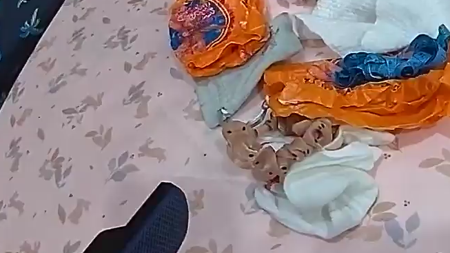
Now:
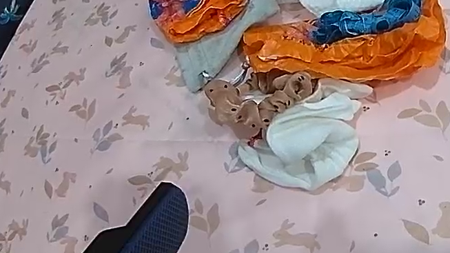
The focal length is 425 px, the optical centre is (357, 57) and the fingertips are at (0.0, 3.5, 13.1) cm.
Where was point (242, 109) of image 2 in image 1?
[259, 155]
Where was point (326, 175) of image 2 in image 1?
[343, 224]
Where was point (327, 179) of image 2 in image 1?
[344, 228]
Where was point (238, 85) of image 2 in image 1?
[256, 126]
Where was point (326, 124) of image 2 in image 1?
[345, 174]
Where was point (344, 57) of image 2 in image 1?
[366, 103]
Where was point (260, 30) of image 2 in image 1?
[281, 69]
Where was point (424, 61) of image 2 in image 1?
[448, 110]
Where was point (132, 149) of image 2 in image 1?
[147, 181]
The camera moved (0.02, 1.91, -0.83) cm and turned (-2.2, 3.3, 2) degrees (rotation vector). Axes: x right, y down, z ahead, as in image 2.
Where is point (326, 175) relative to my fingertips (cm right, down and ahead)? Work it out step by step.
Same point in image 1: (343, 224)
Lens distortion: too large to triangulate
Depth by eye ≈ 24.9 cm
Right of the camera ≈ -1.9 cm
Down from the camera ≈ 7.1 cm
From the fingertips = (right, down, depth) - fingertips = (-1.9, 7.1, 24.9) - (0.0, 3.5, 13.1) = (-1.9, 3.6, 11.8) cm
Between the fingers? no
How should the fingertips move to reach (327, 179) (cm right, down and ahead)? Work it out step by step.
Same point in image 1: (344, 228)
Lens distortion: too large to triangulate
Depth by eye ≈ 24.9 cm
Right of the camera ≈ -1.8 cm
Down from the camera ≈ 7.4 cm
From the fingertips = (right, down, depth) - fingertips = (-1.8, 7.4, 24.9) - (0.0, 3.5, 13.1) = (-1.8, 3.9, 11.8) cm
Between the fingers? no
